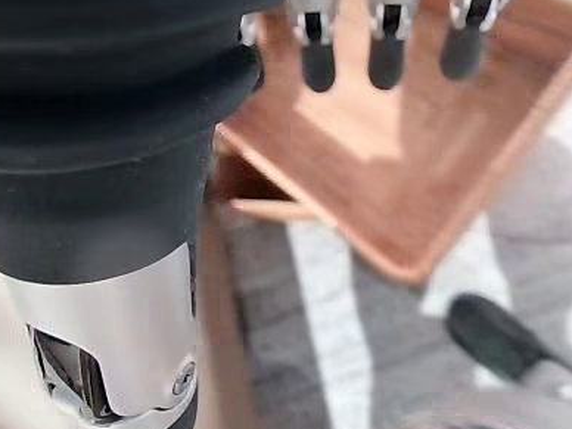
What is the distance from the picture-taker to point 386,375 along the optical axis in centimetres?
61.9

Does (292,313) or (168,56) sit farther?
(292,313)

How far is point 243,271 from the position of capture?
0.712 meters

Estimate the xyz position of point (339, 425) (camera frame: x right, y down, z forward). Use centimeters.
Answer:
(7.3, 28.1, 62.7)

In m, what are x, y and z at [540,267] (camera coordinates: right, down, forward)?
(0.328, 0.068, 0.583)

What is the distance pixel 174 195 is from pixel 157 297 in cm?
1.6

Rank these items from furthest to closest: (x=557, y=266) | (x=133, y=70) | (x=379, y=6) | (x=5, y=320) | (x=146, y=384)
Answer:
(x=557, y=266)
(x=5, y=320)
(x=379, y=6)
(x=146, y=384)
(x=133, y=70)

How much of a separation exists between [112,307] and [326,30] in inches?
5.07

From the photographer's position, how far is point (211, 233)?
0.584 m

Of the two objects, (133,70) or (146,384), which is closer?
(133,70)

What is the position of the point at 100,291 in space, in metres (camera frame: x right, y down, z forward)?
(-0.024, 0.010, 0.063)

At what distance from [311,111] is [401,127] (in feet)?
0.388

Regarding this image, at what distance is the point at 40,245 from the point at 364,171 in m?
0.514

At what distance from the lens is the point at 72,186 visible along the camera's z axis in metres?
0.054

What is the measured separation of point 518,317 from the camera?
58.2cm

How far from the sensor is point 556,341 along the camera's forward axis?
562 millimetres

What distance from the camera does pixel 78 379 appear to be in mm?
69

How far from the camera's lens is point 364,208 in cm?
54.0

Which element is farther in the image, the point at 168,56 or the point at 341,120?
the point at 341,120

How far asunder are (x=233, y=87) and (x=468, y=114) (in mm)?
523

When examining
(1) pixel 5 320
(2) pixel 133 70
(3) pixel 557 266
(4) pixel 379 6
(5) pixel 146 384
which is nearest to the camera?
(2) pixel 133 70

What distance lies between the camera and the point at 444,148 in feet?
1.732

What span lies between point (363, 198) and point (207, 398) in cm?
27.1
